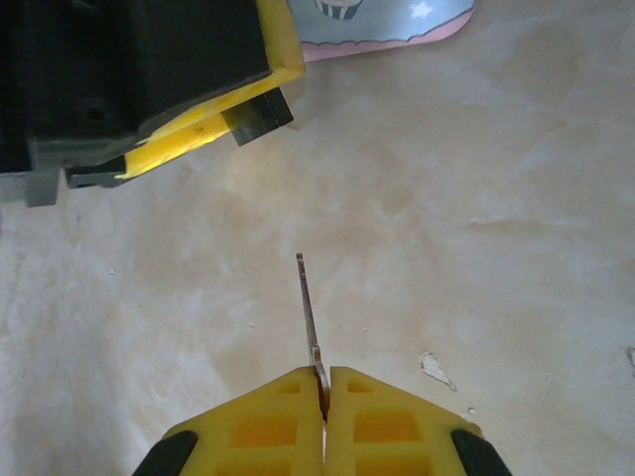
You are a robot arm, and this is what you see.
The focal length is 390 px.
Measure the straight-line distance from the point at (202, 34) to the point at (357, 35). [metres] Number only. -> 0.079
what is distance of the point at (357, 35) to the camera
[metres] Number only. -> 0.148
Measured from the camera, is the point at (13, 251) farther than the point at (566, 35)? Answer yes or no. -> Yes.
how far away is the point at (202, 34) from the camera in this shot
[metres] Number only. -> 0.089
